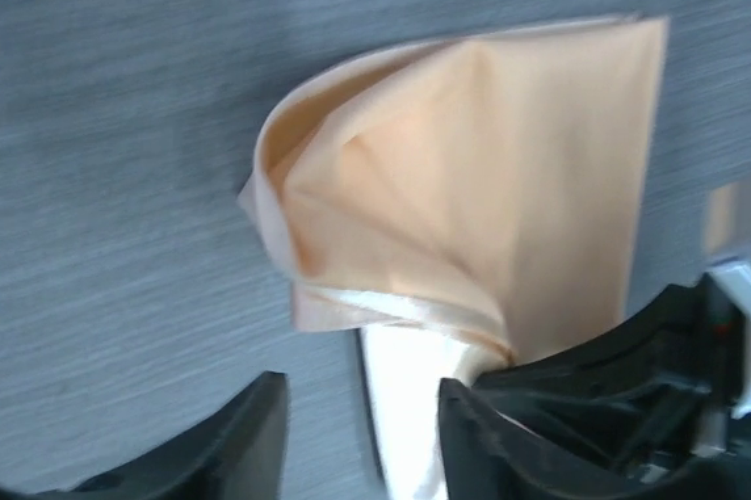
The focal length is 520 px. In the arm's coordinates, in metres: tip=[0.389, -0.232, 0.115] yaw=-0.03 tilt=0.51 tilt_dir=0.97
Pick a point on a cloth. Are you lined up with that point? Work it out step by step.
Cloth: pixel (445, 188)
Going straight down, the gripper lands at: (298, 264)
Error right in the image ≈ 0.069 m
Error up in the image ≈ 0.032 m
Image right, in the arm's axes = (cos(yaw), sin(yaw)) = (cos(-0.03), sin(-0.03)) = (1.000, -0.030)
Image up, in the arm's axes = (-sin(yaw), cos(yaw)) = (0.030, 1.000)
Move = error right × image right + error up × image up = 0.069 × (1.000, -0.030) + 0.032 × (0.030, 1.000) = (0.070, 0.030) m
Target = tip + move = (0.389, -0.232) + (0.070, 0.030) = (0.459, -0.202) m
Length of the move = √(0.070² + 0.030²) = 0.076 m
Lined up (within 0.02 m)? 0.076 ≥ 0.02, so no
